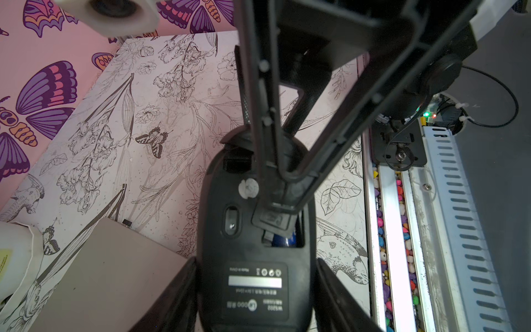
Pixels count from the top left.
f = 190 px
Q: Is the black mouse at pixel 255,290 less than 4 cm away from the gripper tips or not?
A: yes
